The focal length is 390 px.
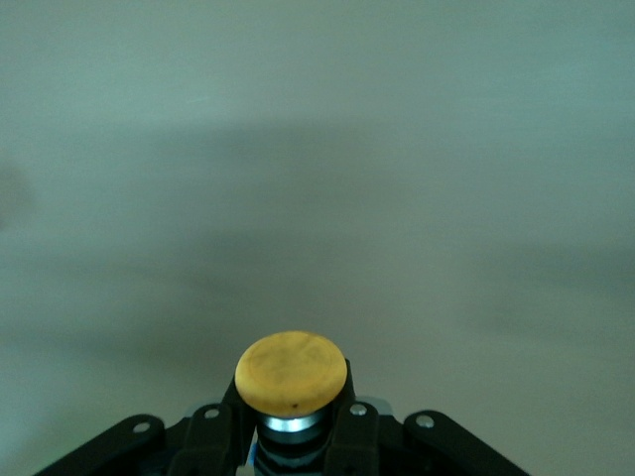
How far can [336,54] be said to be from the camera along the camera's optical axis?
31.0 centimetres

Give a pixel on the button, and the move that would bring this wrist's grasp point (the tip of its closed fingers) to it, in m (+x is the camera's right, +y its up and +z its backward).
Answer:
(293, 373), offset (0.002, 0.014, 0.032)

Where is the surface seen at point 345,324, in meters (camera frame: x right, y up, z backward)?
(0.026, -0.086, -0.387)

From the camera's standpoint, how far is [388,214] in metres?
0.343

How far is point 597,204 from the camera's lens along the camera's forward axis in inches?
12.06

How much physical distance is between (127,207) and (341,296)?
238 mm

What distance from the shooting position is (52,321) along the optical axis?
0.471 m

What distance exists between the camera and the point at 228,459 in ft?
0.324

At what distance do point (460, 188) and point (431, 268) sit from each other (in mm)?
76

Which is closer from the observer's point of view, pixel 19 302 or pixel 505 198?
pixel 505 198

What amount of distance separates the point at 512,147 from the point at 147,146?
1.073ft

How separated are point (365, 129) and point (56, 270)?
387 mm

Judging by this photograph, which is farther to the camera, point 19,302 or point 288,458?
point 19,302

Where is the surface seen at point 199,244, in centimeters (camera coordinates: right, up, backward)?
(-12.2, -0.5, -39.1)

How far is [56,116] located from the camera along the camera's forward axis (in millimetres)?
378

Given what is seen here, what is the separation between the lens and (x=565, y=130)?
0.295 m

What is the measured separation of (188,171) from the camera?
368 millimetres

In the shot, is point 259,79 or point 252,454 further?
point 259,79
